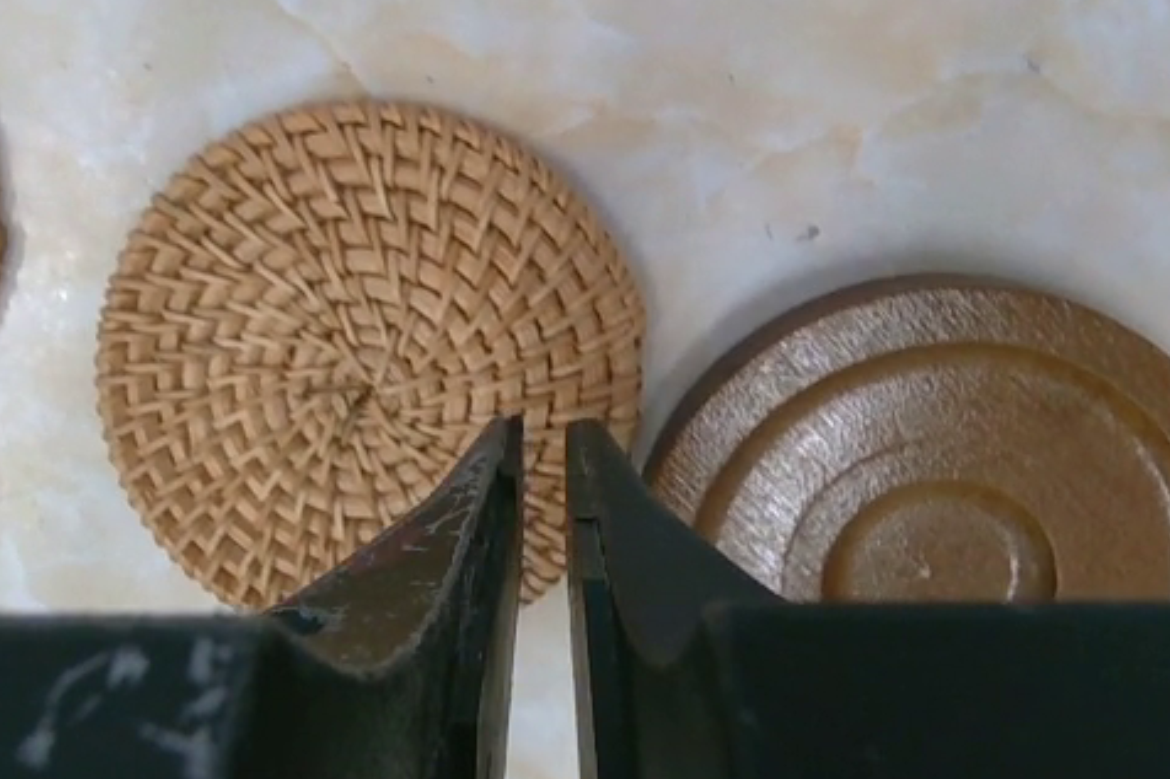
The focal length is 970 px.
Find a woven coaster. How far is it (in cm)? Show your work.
Position in the image: (362, 278)
Edge pixels: (100, 360), (640, 341)
Span in pixels = sqrt((640 - 100)**2 + (360 - 341)**2) = 540 px
Actual span ~ 9.6 cm
Distance = focal length * actual span / span in pixels = 970 * 9.6 / 540 = 17.2 cm
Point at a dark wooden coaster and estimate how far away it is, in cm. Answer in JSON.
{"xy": [920, 438], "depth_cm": 16.2}
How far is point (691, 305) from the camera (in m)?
0.170
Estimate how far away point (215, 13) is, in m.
0.164
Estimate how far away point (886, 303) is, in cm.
15.7
